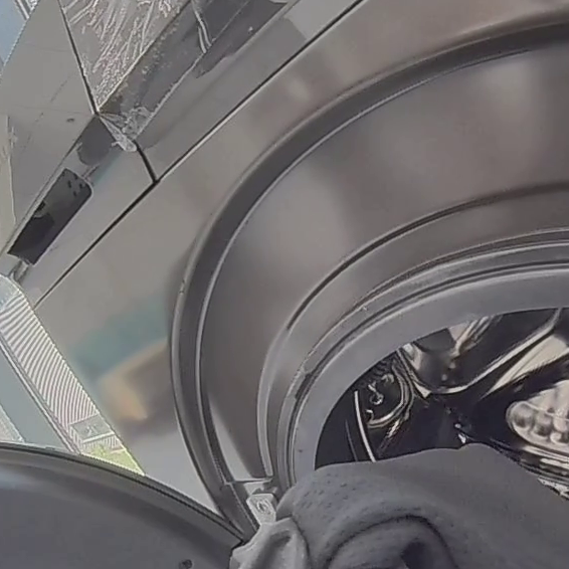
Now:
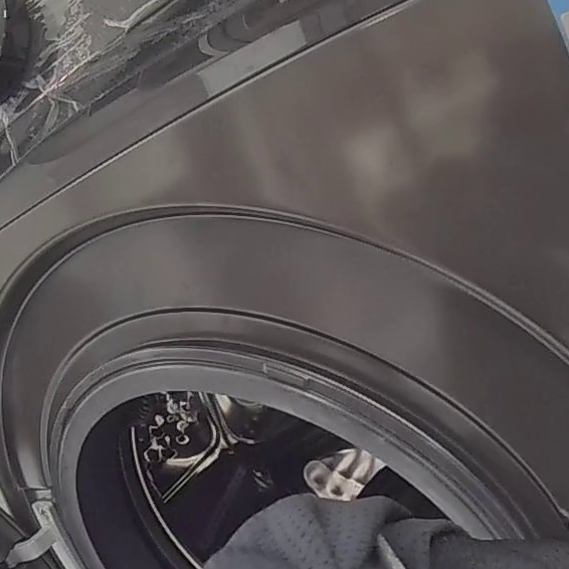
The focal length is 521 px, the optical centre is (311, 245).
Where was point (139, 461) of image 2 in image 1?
[361, 428]
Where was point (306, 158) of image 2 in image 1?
out of view
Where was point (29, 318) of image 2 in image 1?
[239, 264]
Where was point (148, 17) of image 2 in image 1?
out of view
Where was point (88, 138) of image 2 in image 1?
out of view
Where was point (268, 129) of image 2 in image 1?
out of view
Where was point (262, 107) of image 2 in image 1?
out of view
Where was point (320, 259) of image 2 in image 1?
out of view
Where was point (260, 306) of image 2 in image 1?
out of view
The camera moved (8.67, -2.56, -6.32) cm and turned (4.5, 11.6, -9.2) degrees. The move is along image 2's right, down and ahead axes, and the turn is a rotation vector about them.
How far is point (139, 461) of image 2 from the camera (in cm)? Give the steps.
Match in image 1: (361, 428)
Lens distortion: too large to triangulate
Depth ≈ 39.7 cm
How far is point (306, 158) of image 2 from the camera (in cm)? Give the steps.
Match in image 1: out of view, so can't triangulate
Depth ≈ 18.7 cm
